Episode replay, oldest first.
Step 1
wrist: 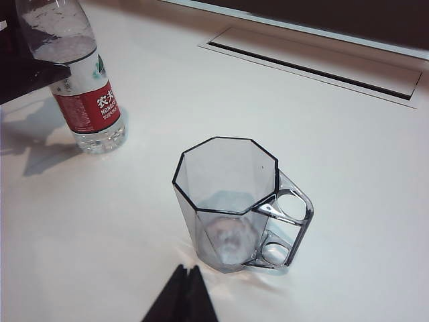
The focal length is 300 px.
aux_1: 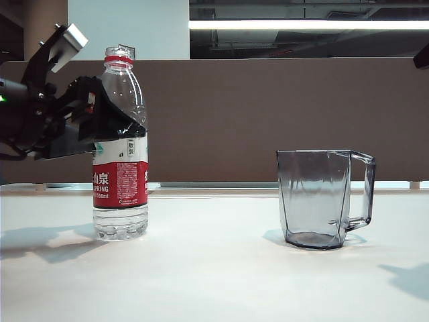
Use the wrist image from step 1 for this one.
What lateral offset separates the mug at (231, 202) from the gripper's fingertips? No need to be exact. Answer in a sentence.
Relative to the jaws, the side-to-side position of the mug at (231, 202) is 18 mm to the right.

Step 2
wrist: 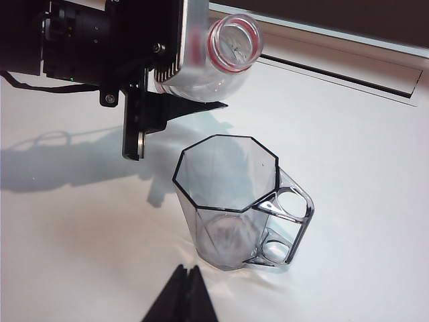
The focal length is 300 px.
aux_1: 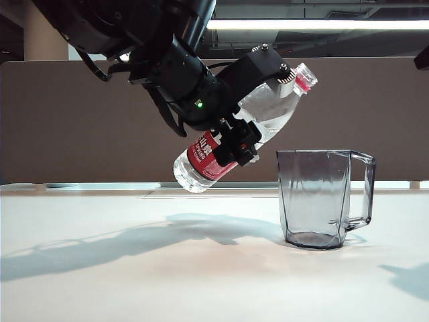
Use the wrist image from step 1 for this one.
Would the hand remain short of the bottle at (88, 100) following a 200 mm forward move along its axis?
yes

